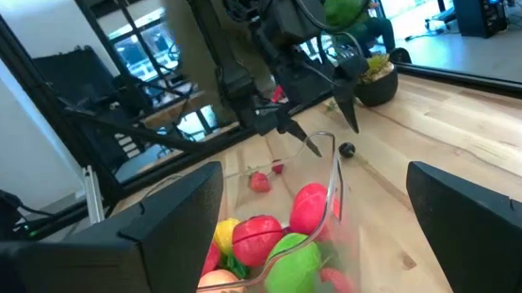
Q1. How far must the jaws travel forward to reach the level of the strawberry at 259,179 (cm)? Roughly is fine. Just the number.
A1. 35

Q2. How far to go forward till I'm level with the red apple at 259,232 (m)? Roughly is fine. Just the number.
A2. 0.16

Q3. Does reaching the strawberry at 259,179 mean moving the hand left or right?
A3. left

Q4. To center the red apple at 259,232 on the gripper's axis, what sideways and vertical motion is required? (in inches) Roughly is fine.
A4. left 2, down 6

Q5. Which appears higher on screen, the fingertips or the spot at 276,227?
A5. the fingertips

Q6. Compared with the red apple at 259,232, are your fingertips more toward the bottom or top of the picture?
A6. top

